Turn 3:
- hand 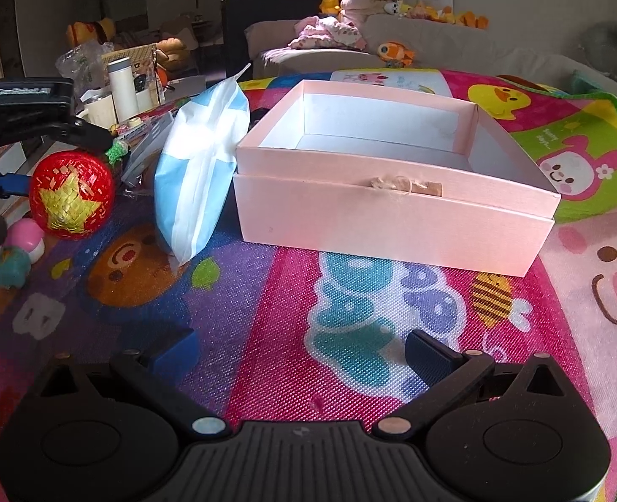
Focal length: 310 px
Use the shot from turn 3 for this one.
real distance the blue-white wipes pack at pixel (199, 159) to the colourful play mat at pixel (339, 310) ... 11.2 centimetres
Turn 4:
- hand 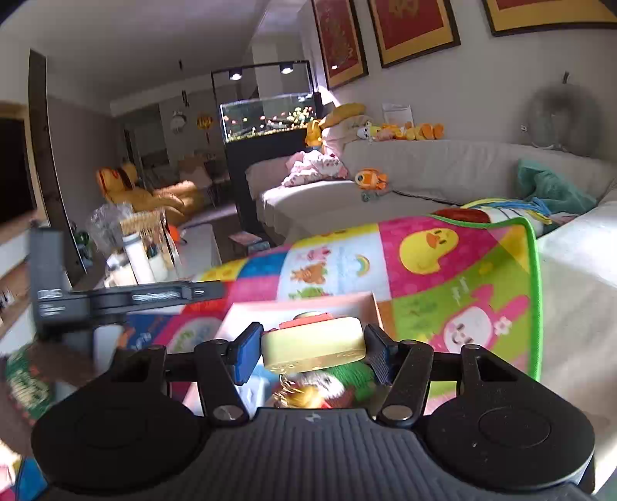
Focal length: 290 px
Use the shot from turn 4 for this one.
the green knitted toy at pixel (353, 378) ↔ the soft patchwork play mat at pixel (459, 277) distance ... 23.4 centimetres
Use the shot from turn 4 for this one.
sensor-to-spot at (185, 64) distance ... 360.6 centimetres
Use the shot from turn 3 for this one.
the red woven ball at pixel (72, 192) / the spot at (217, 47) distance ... 408.3 centimetres
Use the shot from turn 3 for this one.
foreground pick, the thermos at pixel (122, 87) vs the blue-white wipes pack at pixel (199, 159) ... The blue-white wipes pack
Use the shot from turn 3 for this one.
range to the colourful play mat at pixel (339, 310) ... 16.7 centimetres
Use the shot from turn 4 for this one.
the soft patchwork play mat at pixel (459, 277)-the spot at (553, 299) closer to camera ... The spot at (553, 299)
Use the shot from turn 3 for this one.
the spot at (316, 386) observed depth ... 13.5 centimetres
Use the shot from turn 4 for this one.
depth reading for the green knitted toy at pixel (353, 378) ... 27.3 centimetres
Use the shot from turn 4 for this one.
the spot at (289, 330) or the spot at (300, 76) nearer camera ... The spot at (289, 330)
